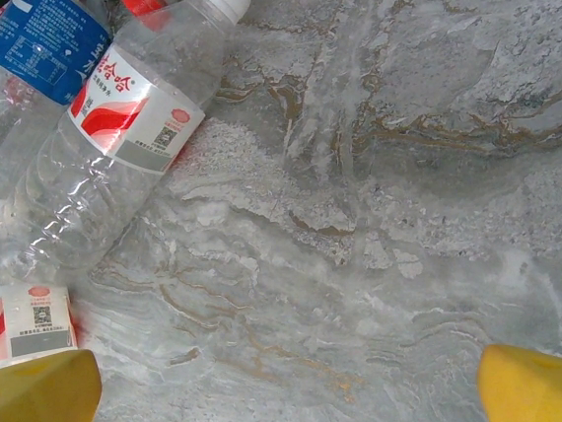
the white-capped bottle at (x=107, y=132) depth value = 21.6 centimeters.
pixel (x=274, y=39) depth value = 25.0 centimeters.
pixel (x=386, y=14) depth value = 21.9 centimeters.
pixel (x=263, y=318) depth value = 22.1 centimeters.
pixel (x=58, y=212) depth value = 23.6 centimeters.
